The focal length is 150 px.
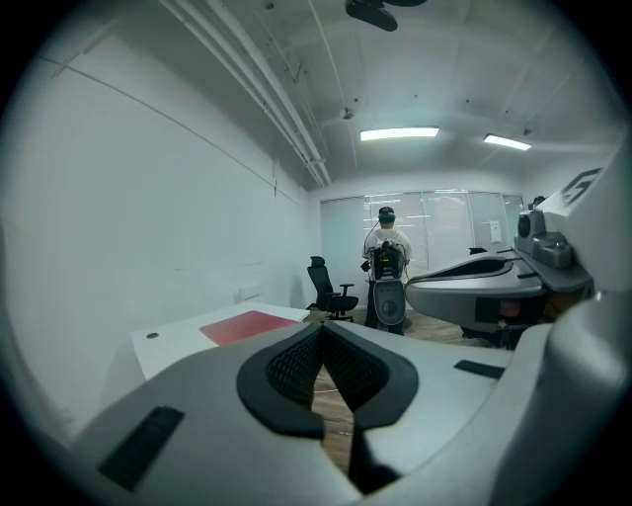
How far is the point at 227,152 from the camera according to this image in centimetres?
113.2

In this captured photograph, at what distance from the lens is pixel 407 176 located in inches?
103.05

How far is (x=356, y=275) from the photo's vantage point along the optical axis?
9.508ft

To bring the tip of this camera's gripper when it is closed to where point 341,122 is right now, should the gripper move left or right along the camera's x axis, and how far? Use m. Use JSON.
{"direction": "right", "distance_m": 0.382}

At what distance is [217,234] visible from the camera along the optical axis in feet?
3.613

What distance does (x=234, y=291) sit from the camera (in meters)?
1.243

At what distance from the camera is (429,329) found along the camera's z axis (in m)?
1.752

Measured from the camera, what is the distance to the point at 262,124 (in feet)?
5.181

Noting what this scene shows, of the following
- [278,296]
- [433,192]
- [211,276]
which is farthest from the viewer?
[433,192]

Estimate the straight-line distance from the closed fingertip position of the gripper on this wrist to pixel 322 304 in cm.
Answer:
212.6

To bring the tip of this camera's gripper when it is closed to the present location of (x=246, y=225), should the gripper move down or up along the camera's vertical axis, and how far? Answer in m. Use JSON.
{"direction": "up", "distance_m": 0.316}

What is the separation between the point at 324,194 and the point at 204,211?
2.536 m

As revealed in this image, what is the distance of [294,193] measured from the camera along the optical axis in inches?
99.54

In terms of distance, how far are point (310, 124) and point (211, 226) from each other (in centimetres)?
214.6

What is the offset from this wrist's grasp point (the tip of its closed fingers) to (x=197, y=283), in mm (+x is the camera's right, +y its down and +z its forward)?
(-887, 179, 788)

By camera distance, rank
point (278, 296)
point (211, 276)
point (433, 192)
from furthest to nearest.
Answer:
point (433, 192)
point (278, 296)
point (211, 276)

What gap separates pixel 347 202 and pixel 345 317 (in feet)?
7.314

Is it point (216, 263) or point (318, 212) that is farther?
point (318, 212)

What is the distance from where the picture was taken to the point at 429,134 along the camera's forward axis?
5.082 feet

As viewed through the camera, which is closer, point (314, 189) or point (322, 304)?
point (322, 304)

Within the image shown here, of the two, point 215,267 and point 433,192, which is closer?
point 215,267

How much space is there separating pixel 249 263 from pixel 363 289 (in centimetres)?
224.0

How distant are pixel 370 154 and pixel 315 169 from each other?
140.8 cm

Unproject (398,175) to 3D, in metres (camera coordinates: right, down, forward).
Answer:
(1.670, -1.576, 2.668)

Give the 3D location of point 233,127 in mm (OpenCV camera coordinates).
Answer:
(-865, -1270, 1145)

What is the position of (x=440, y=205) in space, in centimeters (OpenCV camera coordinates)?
(250.5, -94.4, 245.0)

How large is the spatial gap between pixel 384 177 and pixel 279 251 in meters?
2.557
